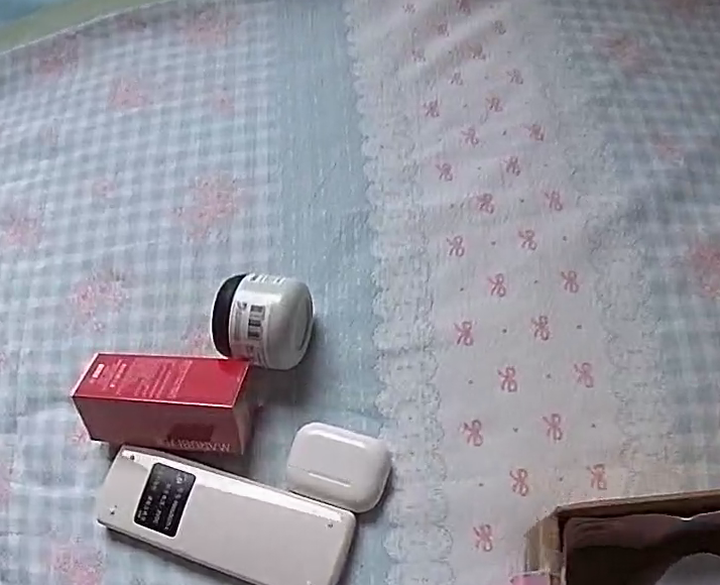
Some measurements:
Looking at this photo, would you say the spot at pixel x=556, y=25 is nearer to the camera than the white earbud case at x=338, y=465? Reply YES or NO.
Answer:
NO
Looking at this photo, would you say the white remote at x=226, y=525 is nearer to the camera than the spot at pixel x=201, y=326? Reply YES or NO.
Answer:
YES
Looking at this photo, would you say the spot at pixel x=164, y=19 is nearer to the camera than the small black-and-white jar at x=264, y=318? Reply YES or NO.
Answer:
NO
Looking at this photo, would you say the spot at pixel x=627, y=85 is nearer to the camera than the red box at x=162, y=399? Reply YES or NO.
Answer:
NO
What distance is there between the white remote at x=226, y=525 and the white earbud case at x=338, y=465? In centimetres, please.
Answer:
Somewhere around 7.3 cm.
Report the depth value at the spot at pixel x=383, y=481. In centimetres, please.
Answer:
It's about 34.1 cm away.
